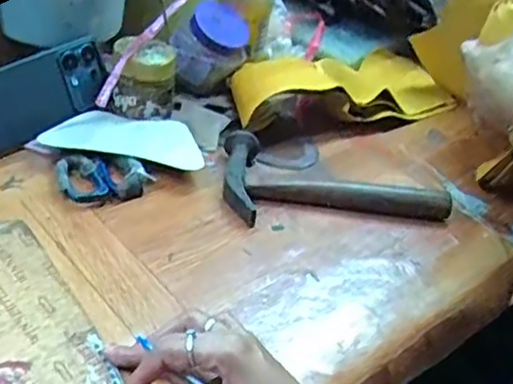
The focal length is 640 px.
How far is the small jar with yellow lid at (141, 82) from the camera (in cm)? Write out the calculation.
Edges: (137, 36), (137, 118)
True span ≈ 8.9 cm
Apparent span = 118 - 36 = 82 px
Depth = focal length * true span / apparent span = 640 * 8.9 / 82 = 69.5 cm
